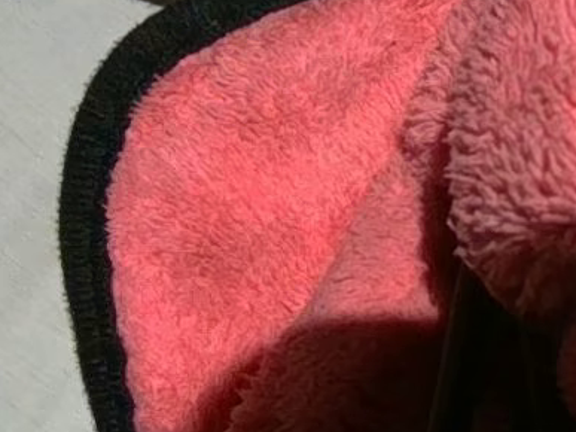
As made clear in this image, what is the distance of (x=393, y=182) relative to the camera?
0.415 ft

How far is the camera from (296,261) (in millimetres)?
131

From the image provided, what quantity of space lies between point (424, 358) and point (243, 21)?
5.2 cm

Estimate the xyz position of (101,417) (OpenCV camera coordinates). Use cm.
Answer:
(-2.3, 2.6, 13.1)

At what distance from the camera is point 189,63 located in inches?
5.34

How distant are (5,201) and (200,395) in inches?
1.75

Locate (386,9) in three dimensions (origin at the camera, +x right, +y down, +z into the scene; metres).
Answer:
(0.013, -0.027, 0.130)

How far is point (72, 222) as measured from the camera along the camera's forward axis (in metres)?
0.136

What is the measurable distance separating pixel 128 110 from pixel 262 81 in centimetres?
1.8

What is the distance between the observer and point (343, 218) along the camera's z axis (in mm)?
130

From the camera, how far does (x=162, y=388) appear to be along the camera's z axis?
0.130 metres

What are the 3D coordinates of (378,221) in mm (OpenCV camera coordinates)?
(12, 1, 125)

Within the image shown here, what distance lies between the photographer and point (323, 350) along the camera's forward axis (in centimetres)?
12.1

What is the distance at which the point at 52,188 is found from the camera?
0.498ft

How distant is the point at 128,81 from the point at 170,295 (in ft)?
0.095

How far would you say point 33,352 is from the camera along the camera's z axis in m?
0.148
